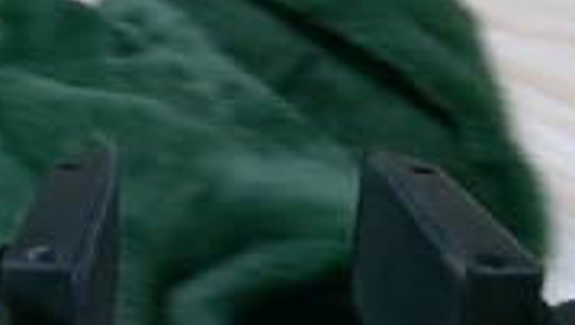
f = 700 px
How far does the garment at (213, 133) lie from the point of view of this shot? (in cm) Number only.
15.5
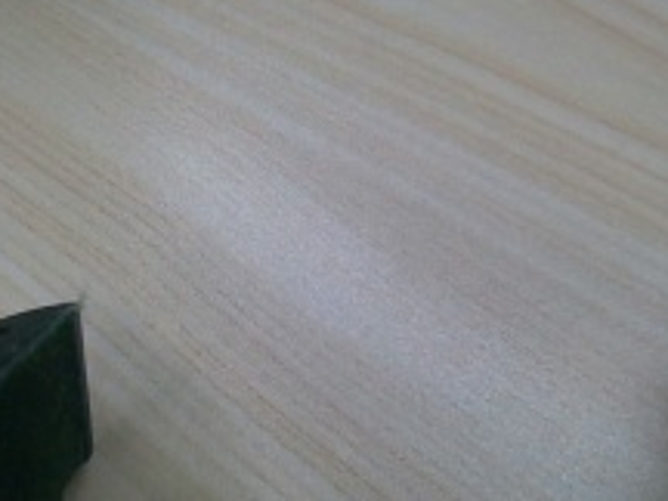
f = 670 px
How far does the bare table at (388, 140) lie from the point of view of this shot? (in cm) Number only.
12.3
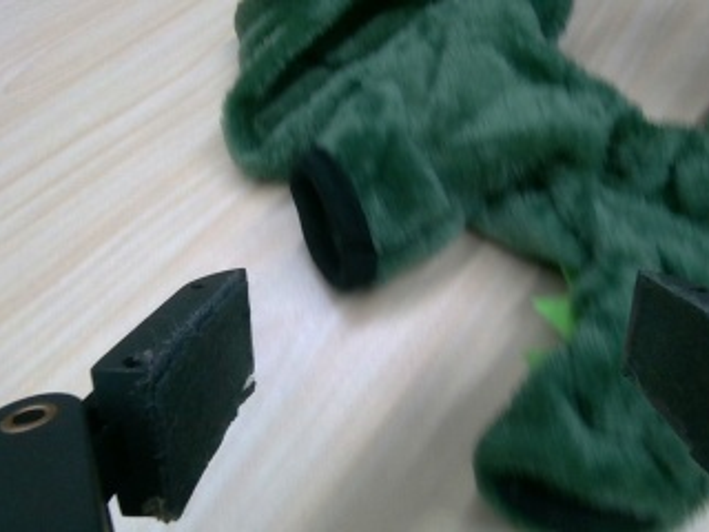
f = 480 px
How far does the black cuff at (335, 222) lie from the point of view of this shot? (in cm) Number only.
15.8
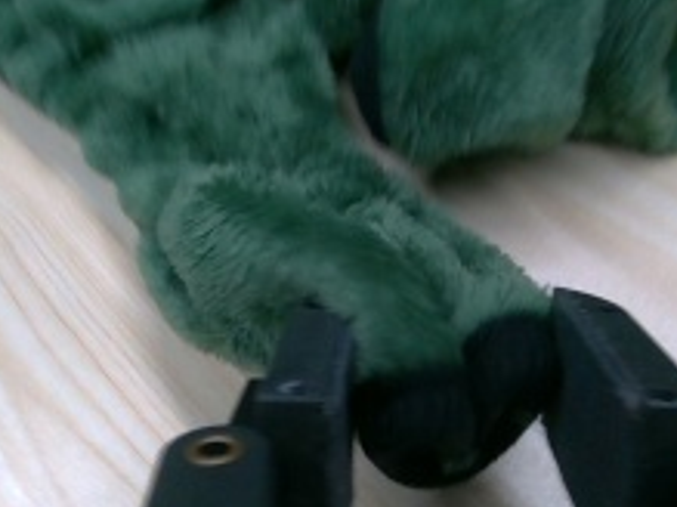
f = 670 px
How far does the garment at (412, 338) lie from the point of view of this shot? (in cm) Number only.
8.9
